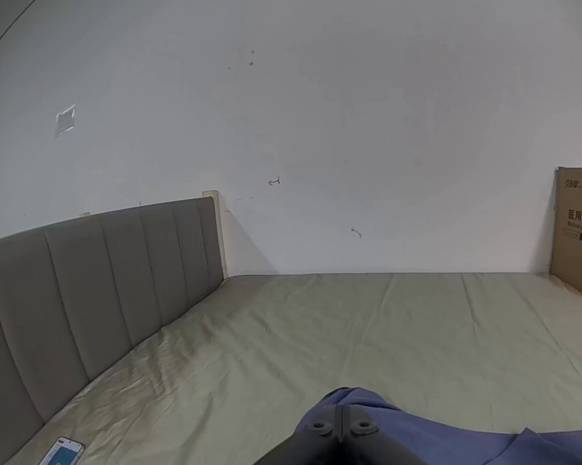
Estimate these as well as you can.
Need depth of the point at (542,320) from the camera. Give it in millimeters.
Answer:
565mm
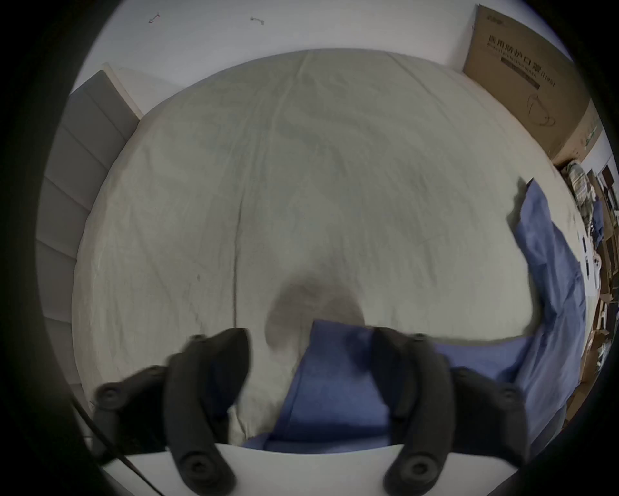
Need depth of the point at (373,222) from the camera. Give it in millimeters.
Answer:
157mm
